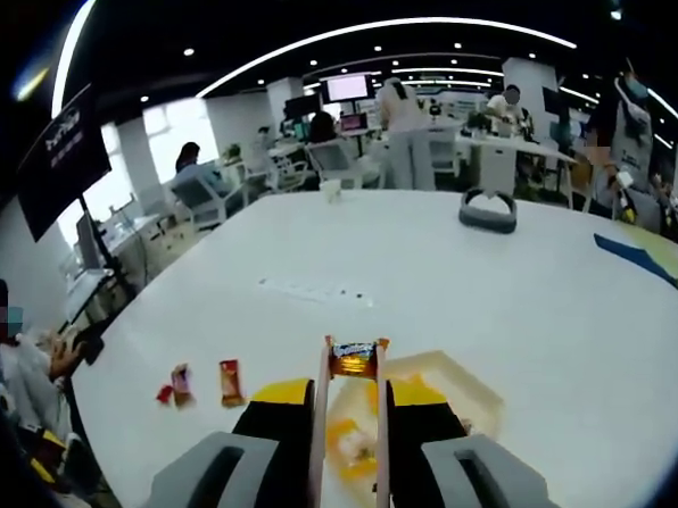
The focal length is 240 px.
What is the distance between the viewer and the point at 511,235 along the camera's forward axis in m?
0.51

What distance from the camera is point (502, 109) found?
2440 mm

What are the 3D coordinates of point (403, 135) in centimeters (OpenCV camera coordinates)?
(55.8, -106.3, 191.4)

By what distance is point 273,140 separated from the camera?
514.1cm

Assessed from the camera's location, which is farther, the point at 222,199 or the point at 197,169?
the point at 222,199

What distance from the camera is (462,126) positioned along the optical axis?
232.5 centimetres

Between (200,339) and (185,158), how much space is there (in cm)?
186.9

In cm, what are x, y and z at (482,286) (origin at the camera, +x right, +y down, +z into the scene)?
(26.7, 5.8, 38.9)

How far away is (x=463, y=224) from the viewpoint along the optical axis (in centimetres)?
59.2

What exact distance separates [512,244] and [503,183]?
212.0 centimetres

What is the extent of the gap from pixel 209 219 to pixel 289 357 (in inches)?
76.98

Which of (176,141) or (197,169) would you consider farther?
(176,141)

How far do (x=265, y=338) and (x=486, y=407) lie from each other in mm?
353

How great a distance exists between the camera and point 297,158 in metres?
3.55

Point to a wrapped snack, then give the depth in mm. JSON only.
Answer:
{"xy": [354, 357], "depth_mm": 124}

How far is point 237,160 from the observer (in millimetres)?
3367

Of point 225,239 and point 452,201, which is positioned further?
point 225,239

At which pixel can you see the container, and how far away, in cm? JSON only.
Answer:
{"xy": [473, 399], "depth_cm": 21.9}

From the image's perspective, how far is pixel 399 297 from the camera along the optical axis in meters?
0.41
